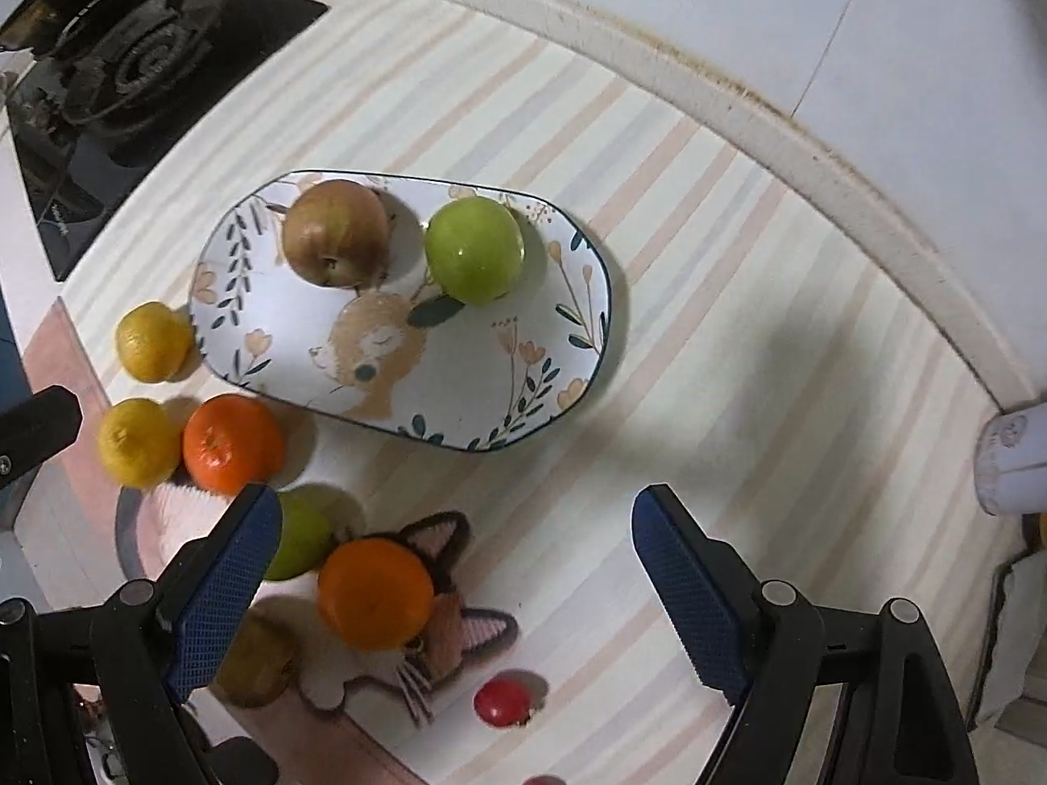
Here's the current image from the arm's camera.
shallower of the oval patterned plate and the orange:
the orange
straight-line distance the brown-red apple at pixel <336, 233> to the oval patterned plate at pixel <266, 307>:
0.095 m
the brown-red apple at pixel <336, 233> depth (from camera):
0.266 m
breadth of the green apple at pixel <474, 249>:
0.053 m
